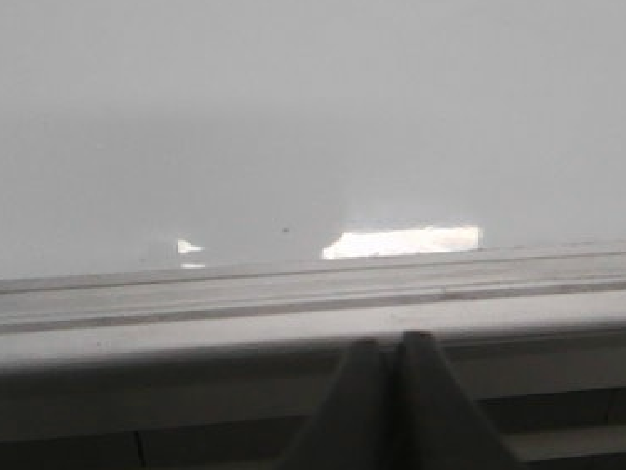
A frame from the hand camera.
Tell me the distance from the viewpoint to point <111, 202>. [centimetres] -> 19.7 centimeters
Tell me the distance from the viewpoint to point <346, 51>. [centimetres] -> 20.1 centimeters
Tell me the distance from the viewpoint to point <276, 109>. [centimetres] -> 20.0 centimeters
